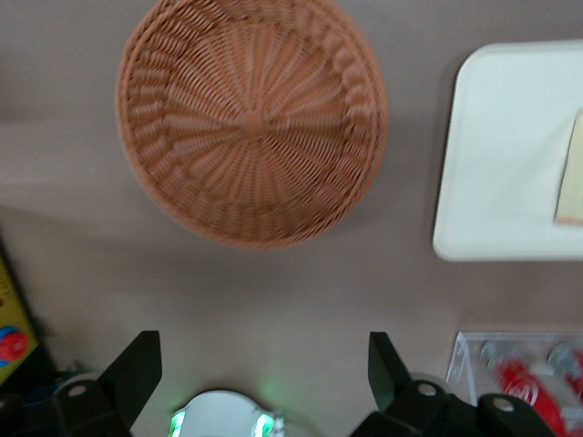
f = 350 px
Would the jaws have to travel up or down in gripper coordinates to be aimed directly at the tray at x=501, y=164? up
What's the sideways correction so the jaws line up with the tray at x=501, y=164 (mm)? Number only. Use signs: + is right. 272
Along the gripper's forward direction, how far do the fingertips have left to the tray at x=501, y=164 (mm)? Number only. 290
